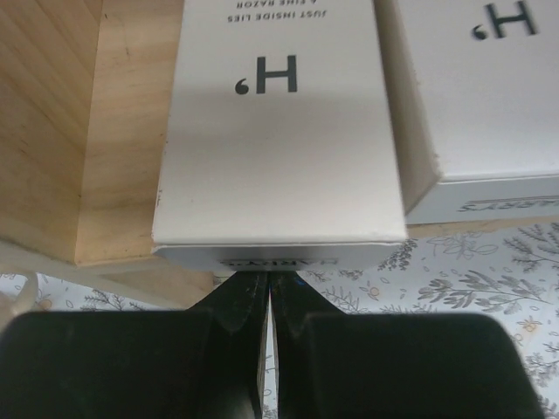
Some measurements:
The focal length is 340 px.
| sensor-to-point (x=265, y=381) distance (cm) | 10.1 |
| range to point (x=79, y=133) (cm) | 12.1 |
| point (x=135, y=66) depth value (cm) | 13.8 |
